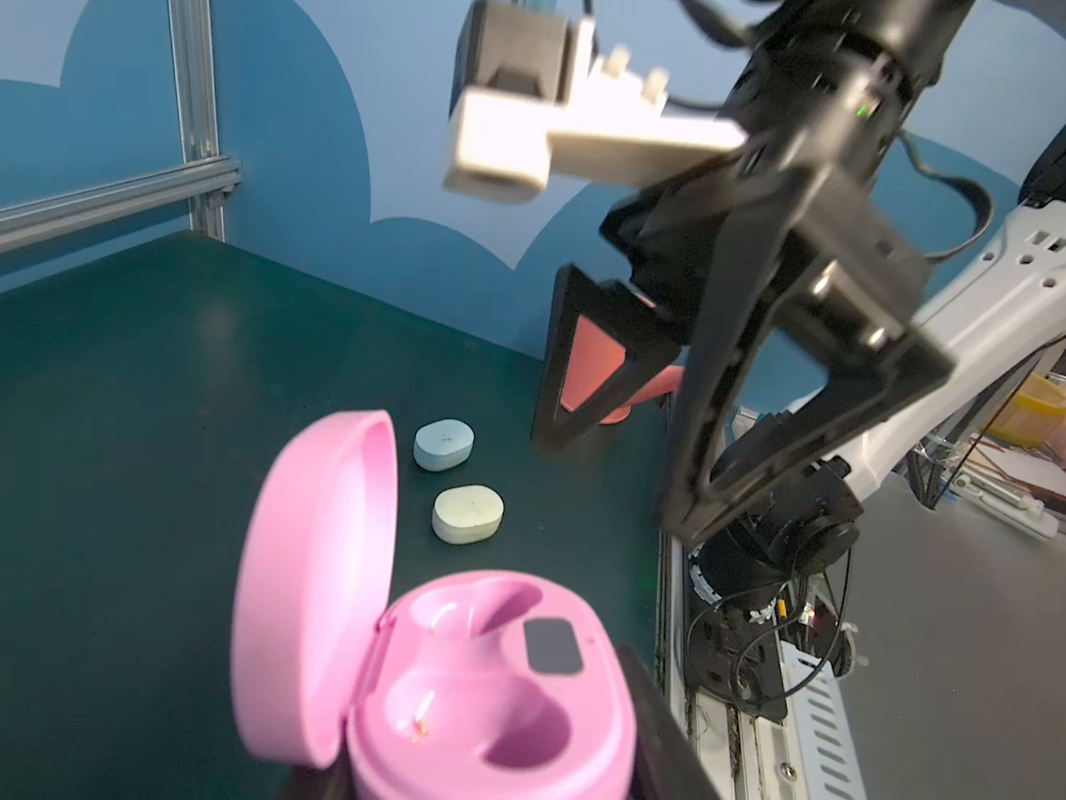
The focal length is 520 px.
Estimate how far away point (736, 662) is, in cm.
37.2
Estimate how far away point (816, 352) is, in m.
0.140
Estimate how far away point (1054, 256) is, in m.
0.323
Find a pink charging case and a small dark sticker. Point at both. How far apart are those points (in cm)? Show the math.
Pink charging case: at (470, 691), depth ~ 7.1 cm
Small dark sticker: at (553, 652), depth ~ 7.4 cm
Gap in the image plane ~ 1.2 cm
Depth gap = 7.4 - 7.1 = 0.3 cm
Straight-line distance = sqrt(gap in the image plane**2 + depth gap**2) = sqrt(1.2**2 + 0.3**2) = 1.2 cm
